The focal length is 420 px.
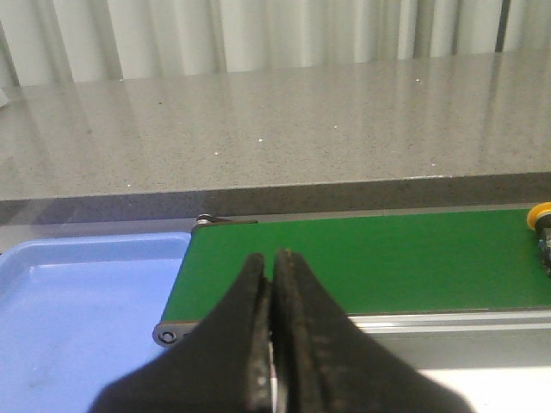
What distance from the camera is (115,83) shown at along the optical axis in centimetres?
112.0

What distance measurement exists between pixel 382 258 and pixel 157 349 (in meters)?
0.239

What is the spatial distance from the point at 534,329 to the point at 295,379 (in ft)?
1.192

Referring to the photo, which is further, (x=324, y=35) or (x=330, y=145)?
(x=324, y=35)

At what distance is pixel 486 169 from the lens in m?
0.514

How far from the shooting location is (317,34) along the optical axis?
3.498ft

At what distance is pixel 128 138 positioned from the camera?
728 mm

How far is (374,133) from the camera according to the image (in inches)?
25.54

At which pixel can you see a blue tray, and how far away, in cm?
(77, 300), 50.8 cm

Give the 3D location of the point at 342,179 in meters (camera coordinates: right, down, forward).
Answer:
(0.082, -0.010, 0.526)

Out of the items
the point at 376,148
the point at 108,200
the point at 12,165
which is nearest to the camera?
the point at 108,200

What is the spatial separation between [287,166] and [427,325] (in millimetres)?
281

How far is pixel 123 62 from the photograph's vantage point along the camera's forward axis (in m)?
1.100

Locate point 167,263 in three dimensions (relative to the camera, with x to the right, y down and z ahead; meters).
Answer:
(-0.143, 0.101, 0.558)

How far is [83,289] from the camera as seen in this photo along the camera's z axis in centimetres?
52.6

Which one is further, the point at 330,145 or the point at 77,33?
the point at 77,33

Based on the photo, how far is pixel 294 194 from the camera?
0.530m

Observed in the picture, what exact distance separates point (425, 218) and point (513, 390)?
179mm

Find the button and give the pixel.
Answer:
[542, 221]
